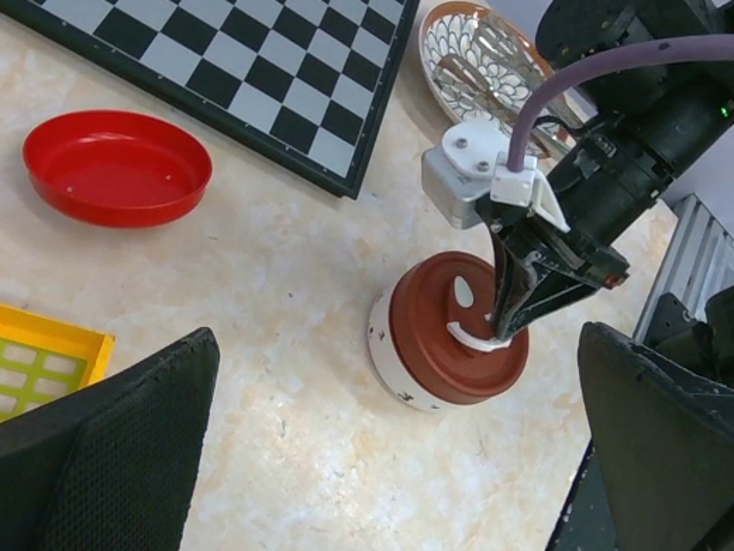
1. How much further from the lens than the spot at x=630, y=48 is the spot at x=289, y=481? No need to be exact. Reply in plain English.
The gap is 16 cm.
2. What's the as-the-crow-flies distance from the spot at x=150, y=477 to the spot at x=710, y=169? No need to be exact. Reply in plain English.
That's roughly 88 cm.
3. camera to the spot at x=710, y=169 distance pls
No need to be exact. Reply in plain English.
Looks like 80 cm.
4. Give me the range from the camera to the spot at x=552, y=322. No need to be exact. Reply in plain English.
Looks like 60 cm.
